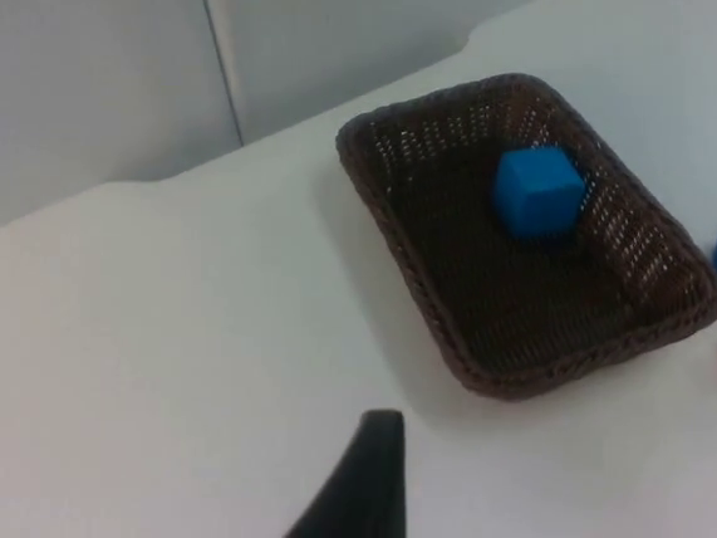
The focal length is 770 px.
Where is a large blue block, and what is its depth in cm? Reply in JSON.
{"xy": [538, 189], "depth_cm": 56.8}
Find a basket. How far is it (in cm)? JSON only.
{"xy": [526, 238], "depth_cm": 60.3}
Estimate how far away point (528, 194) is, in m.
0.567
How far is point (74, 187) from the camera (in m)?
0.668
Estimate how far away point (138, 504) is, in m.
0.483
